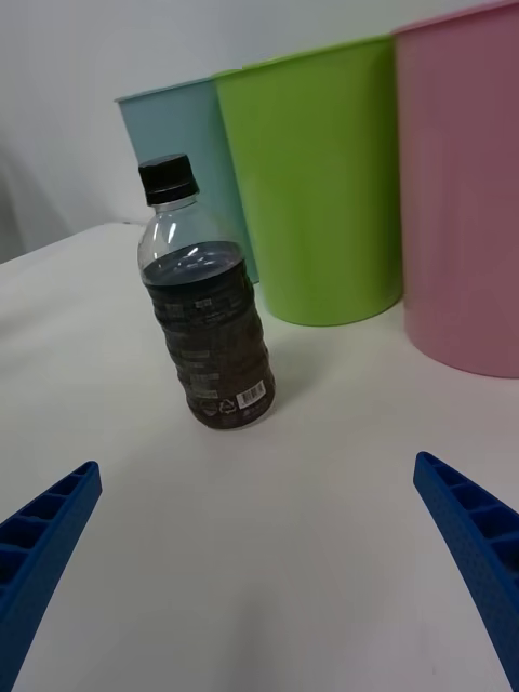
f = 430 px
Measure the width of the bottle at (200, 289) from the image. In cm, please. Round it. 6cm
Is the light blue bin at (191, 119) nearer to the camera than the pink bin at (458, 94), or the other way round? the pink bin
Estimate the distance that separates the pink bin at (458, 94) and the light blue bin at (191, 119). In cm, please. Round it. 26cm
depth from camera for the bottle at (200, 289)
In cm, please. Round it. 25cm
